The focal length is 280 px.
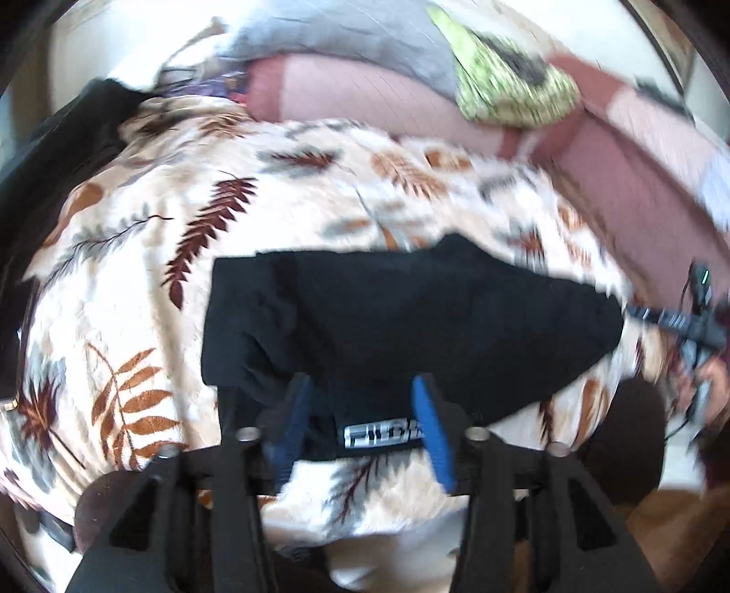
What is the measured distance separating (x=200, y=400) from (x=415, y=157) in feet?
1.767

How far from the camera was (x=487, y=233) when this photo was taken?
0.385 meters

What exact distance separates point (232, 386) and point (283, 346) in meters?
0.043

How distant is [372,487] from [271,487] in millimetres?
131

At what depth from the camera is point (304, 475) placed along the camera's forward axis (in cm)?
16.0

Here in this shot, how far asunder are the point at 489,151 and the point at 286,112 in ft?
1.875

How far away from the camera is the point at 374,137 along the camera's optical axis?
514 mm

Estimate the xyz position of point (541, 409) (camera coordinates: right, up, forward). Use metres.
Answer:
(0.176, -0.102, 0.223)

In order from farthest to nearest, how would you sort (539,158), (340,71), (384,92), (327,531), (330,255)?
(539,158)
(384,92)
(340,71)
(330,255)
(327,531)

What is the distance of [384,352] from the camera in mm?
202

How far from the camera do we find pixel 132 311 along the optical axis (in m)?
0.176

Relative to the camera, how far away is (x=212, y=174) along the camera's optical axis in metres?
0.321

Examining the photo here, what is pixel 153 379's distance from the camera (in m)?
0.157

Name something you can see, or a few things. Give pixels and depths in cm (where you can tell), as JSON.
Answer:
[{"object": "leaf-print blanket", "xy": [137, 255], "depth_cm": 20.4}, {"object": "grey quilt", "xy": [347, 36]}, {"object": "black pants", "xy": [401, 324], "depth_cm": 21.8}, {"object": "silver logo label", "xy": [378, 436], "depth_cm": 17.4}, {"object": "green patterned cushion", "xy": [511, 91], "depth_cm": 45.5}]

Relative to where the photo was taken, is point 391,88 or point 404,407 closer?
point 404,407

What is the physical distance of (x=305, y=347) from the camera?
18.4 centimetres

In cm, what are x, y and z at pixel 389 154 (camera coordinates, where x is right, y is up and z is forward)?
(5.0, 28.4, 47.0)

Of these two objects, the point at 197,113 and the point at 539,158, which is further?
the point at 539,158
